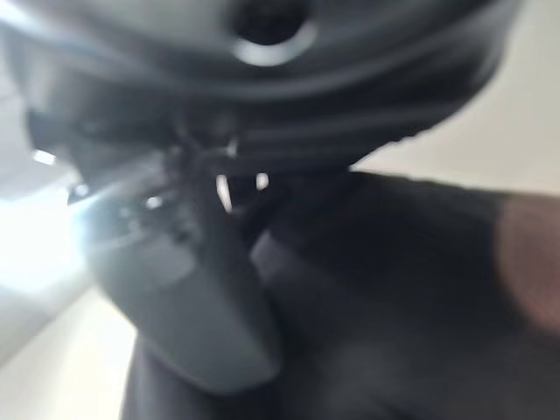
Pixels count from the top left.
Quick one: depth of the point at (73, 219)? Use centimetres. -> Its depth is about 6.5 centimetres.
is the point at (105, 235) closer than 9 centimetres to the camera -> Yes
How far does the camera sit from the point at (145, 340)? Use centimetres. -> Roughly 8.4 centimetres from the viewpoint.
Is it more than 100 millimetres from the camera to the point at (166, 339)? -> No
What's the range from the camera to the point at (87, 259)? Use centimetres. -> Around 6.7 centimetres.
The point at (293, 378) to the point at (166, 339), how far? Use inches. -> roughly 1.8 inches
